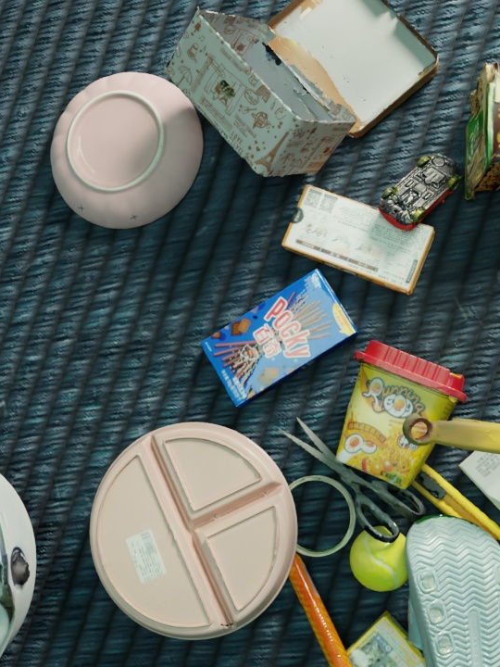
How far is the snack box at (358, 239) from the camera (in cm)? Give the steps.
Edge pixels: (294, 213), (424, 261)
Actual size across the line of sight ≈ 15.2 cm
Size in pixels = sqrt((424 - 294)^2 + (261 - 213)^2) = 139 px
Focal length ≈ 850 px
Depth = focal length * actual size / size in pixels = 850 * 15.2 / 139 = 92.9 cm
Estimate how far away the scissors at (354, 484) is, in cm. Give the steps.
Edge pixels: (283, 433), (417, 520)
Actual size across the line of sight ≈ 16.6 cm
Size in pixels = sqrt((417 - 283)^2 + (520 - 433)^2) = 160 px
Depth = focal length * actual size / size in pixels = 850 * 16.6 / 160 = 88.2 cm
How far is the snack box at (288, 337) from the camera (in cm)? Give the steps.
Edge pixels: (217, 375), (338, 299)
Actual size across the line of sight ≈ 15.7 cm
Size in pixels = sqrt((338 - 217)^2 + (375 - 299)^2) = 143 px
Depth = focal length * actual size / size in pixels = 850 * 15.7 / 143 = 93.3 cm
